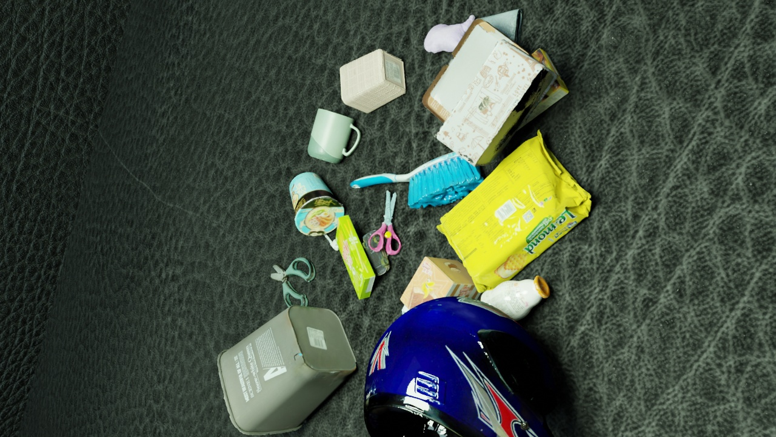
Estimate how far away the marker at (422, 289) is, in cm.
104.3
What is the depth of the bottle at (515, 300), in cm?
87.3
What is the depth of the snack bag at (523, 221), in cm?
89.9
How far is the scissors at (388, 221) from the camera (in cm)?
110.9
